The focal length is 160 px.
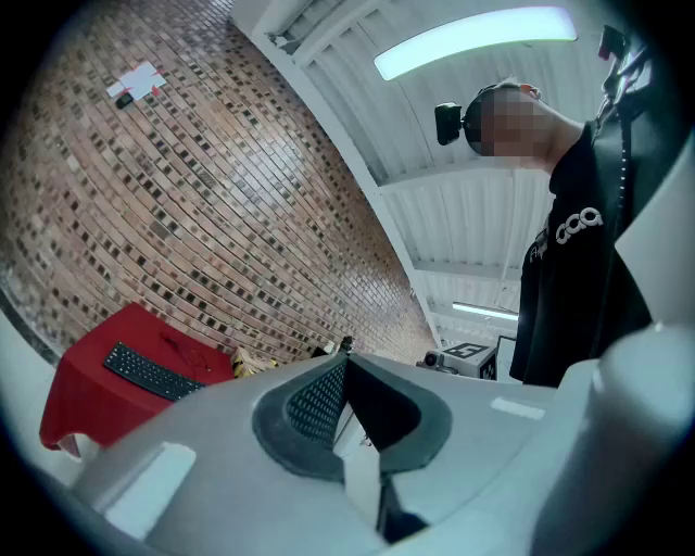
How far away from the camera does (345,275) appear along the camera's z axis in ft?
4.912

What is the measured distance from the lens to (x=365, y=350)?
1884mm

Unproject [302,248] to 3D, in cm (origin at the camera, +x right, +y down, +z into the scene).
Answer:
(-31.9, -18.7, 115.4)

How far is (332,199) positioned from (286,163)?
46.4 cm

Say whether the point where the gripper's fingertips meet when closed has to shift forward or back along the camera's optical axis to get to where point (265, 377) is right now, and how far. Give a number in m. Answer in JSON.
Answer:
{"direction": "back", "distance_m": 0.036}

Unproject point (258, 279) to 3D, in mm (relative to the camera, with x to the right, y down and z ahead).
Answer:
(-547, 35, 954)

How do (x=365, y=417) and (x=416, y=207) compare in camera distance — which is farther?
(x=416, y=207)

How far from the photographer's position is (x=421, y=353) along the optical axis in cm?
383.5

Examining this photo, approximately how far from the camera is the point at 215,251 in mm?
757

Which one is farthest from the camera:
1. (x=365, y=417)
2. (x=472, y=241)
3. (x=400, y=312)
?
(x=400, y=312)

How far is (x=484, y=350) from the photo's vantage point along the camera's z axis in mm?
170

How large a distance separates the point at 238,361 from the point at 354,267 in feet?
3.923

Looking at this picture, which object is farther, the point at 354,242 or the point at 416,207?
the point at 416,207

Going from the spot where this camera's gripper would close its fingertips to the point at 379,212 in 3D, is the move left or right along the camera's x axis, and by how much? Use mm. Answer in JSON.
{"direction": "right", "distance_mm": 362}

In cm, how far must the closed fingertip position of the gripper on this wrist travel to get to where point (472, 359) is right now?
16.0

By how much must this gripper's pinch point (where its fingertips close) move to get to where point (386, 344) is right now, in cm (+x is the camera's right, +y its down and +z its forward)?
(56.5, 98.0, 213.8)

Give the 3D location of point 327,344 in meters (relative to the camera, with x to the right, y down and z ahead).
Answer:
(-0.176, 0.647, 1.423)

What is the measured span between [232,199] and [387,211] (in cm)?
160.5

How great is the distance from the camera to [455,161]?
47.23 inches

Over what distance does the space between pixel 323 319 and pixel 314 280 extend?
0.359 metres

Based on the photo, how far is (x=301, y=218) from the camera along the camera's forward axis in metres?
1.117

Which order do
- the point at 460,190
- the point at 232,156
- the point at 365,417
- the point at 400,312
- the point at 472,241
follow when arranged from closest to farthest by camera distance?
the point at 365,417
the point at 232,156
the point at 460,190
the point at 472,241
the point at 400,312

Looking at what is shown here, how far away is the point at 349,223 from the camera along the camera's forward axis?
1454 mm

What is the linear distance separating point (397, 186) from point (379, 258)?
2.731 feet

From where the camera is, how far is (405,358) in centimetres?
298.4

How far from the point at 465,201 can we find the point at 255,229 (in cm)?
199.0
